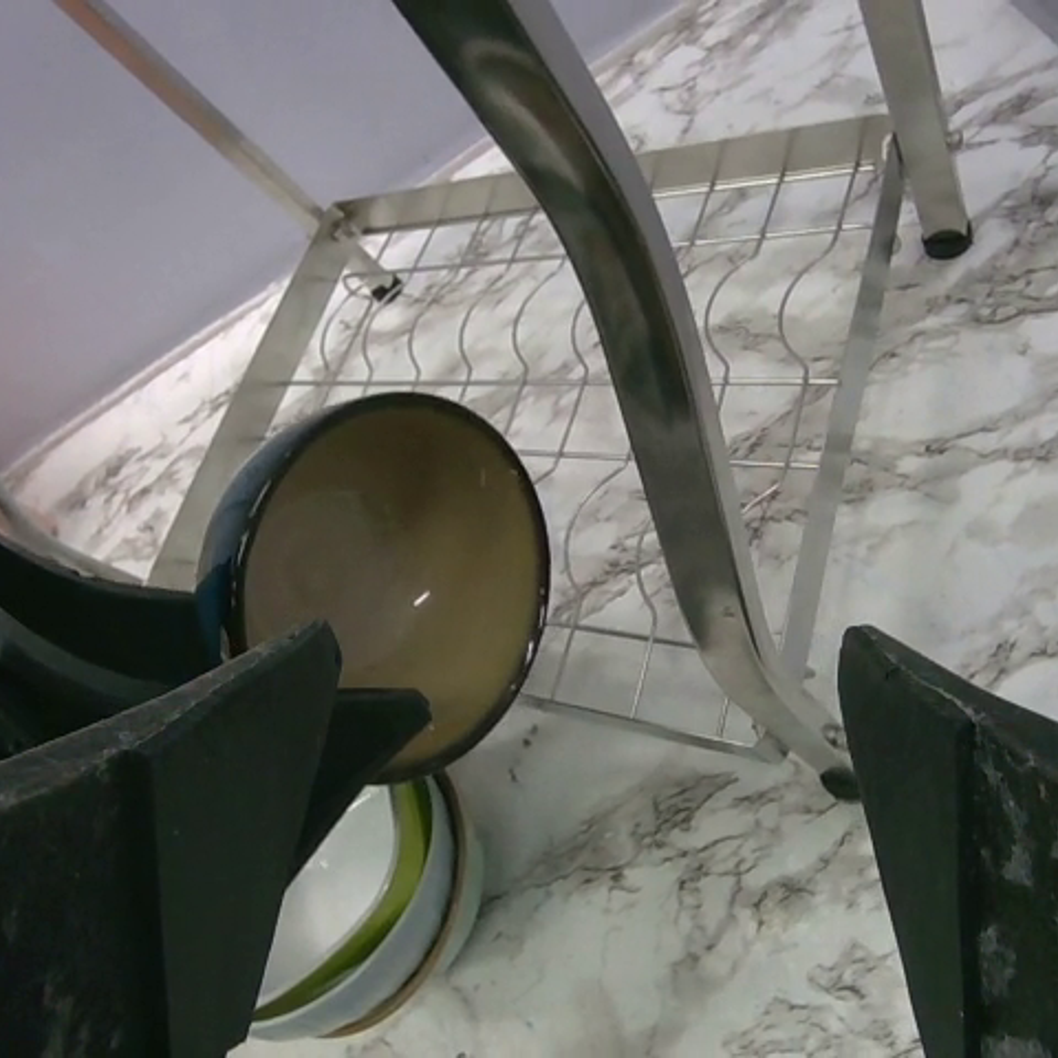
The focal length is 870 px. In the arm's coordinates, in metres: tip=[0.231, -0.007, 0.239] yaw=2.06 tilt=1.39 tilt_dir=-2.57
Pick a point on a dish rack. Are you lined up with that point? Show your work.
Dish rack: pixel (644, 318)
Going straight down, the gripper lands at: (871, 842)
Gap right in the image ≈ 0.017 m (measured parallel to the ground, though from here the point appears left of the landing spot)
Gap up in the image ≈ 0.064 m
Image right, in the arm's axes = (cos(yaw), sin(yaw)) = (cos(2.06), sin(2.06)) = (-0.470, 0.883)
Image up, in the arm's axes = (-sin(yaw), cos(yaw)) = (-0.883, -0.470)
Move = gap right × image right + gap up × image up = 0.017 × (-0.470, 0.883) + 0.064 × (-0.883, -0.470) = (-0.065, -0.015) m
New position = tip + move = (0.231, -0.007) + (-0.065, -0.015) = (0.166, -0.022) m
Distance to move = √((-0.065)² + (-0.015)²) = 0.067 m
Lined up (within 0.02 m)? 0.067 ≥ 0.02, so no
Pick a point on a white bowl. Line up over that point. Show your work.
White bowl: pixel (395, 959)
Going straight down, the gripper lands at: (871, 842)
Gap right in the image ≈ -0.158 m
Gap up in the image ≈ -0.038 m
Image right, in the arm's axes = (cos(yaw), sin(yaw)) = (cos(2.06), sin(2.06)) = (-0.470, 0.883)
Image up, in the arm's axes = (-sin(yaw), cos(yaw)) = (-0.883, -0.470)
Move = gap right × image right + gap up × image up = -0.158 × (-0.470, 0.883) + (-0.038) × (-0.883, -0.470) = (0.108, -0.122) m
New position = tip + move = (0.231, -0.007) + (0.108, -0.122) = (0.339, -0.129) m
Distance to move = √(0.108² + (-0.122)²) = 0.163 m
Lined up before the move (within 0.02 m)? 0.163 ≥ 0.02, so no
